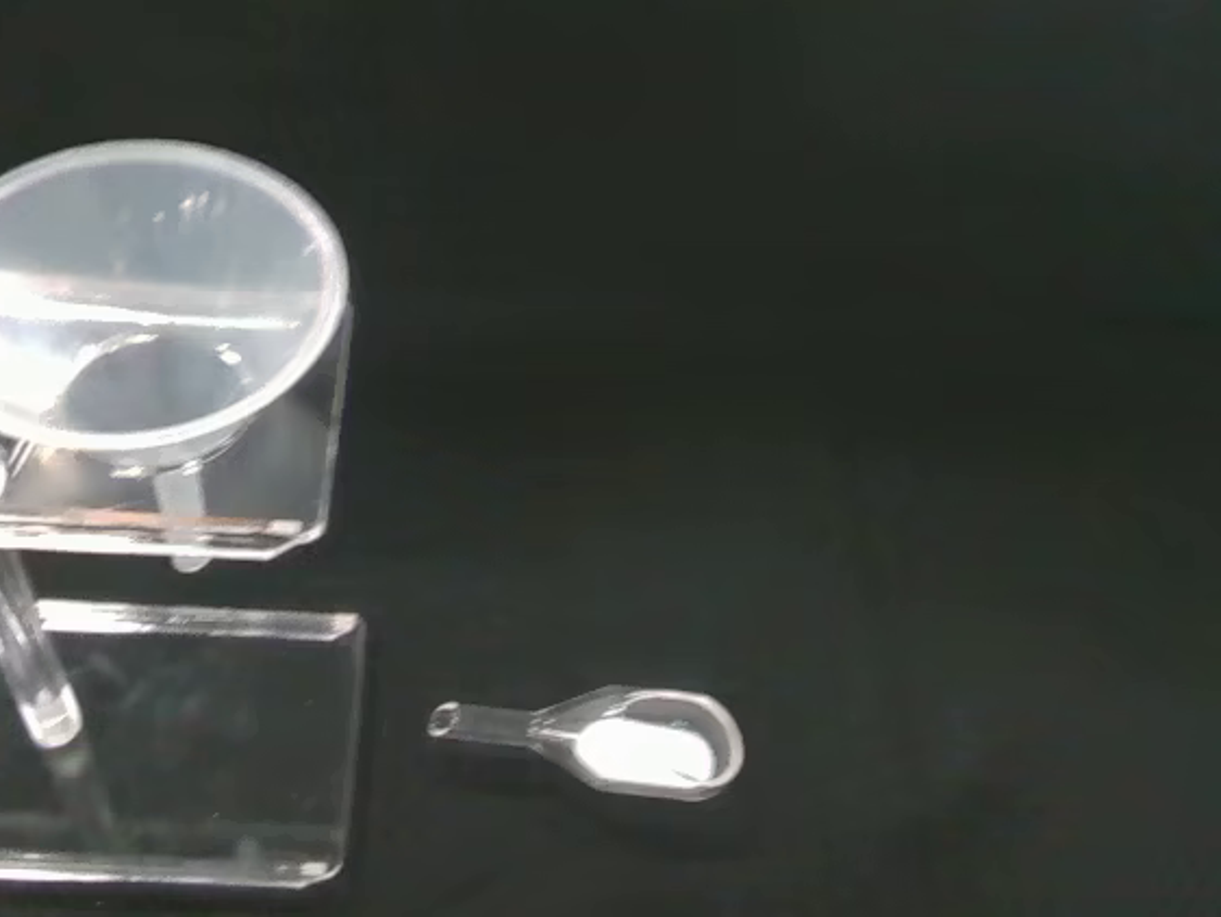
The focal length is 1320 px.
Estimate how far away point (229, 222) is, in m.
0.321
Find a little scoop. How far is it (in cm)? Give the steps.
Location: (668, 744)
Endpoints: (431, 718), (742, 753)
Size in pixels = √((742 - 431)² + (753 - 718)²) = 313 px
True size ≈ 10.8 cm
Depth = focal length × true size / size in pixels = 1320 × 10.8 / 313 = 45.5 cm
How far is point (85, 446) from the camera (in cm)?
26.6
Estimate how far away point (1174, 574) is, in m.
0.540
